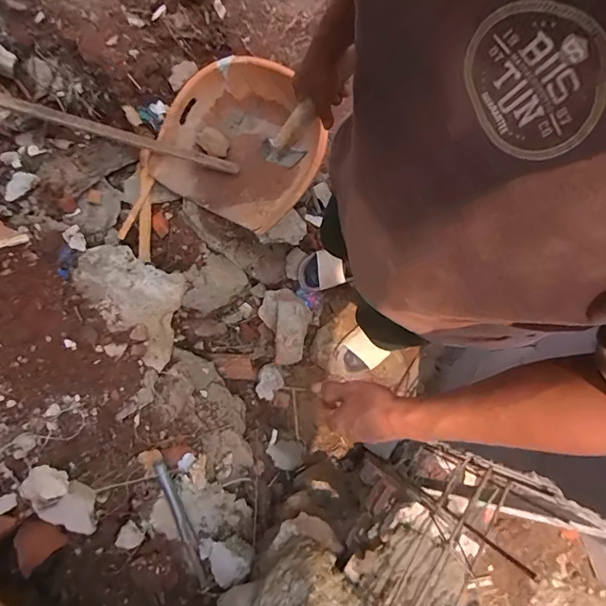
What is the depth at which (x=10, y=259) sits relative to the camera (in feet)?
2.913

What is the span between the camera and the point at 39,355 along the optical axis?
0.829 m

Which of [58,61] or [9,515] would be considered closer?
[9,515]

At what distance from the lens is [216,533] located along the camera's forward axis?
3.279ft

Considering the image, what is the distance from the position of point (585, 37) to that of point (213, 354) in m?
1.071

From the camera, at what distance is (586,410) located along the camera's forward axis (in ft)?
1.022

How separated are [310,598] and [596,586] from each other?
1155 millimetres

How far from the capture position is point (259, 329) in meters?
1.234

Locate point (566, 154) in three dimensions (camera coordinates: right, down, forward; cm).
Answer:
(12.8, -7.2, 21.0)

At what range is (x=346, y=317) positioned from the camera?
1255 millimetres

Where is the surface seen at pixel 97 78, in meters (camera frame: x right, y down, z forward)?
(-0.532, -0.580, 1.122)

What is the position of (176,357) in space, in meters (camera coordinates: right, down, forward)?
(-0.300, 0.129, 1.033)

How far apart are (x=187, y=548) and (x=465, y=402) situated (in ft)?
2.588

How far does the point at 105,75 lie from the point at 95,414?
33.52 inches

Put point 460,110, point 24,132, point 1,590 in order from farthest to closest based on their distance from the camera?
1. point 24,132
2. point 1,590
3. point 460,110

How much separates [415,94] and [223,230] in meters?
0.949

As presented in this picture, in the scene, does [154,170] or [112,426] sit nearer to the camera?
[112,426]

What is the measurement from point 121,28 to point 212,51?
23.8 cm

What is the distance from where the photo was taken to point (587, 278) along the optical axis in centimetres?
25.4

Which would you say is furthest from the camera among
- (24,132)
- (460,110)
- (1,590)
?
(24,132)

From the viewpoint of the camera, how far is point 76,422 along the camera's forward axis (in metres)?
0.858

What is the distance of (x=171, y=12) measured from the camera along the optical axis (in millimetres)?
1172

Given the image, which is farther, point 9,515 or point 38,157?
point 38,157
